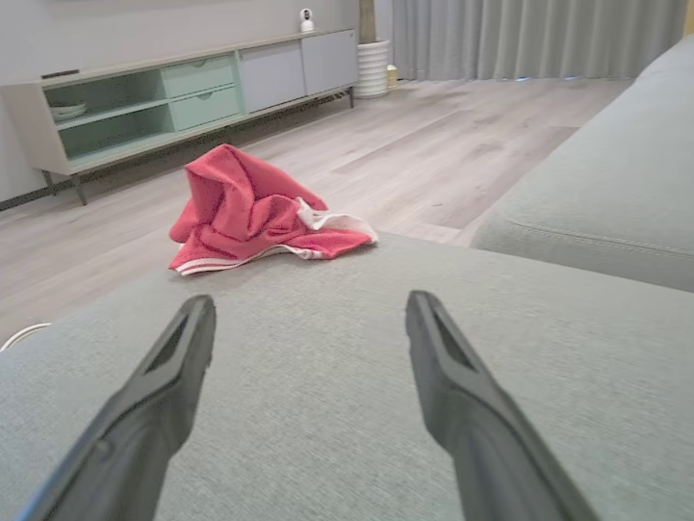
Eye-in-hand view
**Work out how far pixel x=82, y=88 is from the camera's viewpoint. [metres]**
2.01 m

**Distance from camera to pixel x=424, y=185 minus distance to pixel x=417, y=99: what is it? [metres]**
-1.49 m

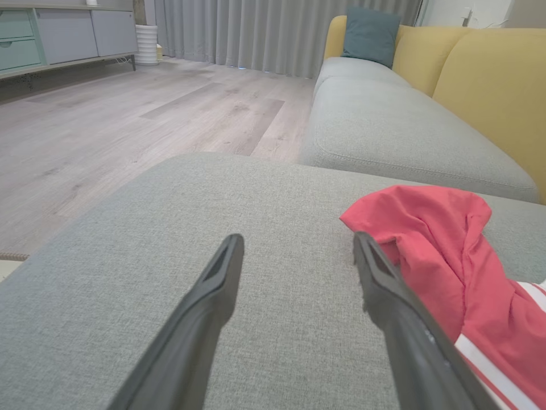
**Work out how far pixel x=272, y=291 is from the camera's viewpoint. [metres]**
0.22 m

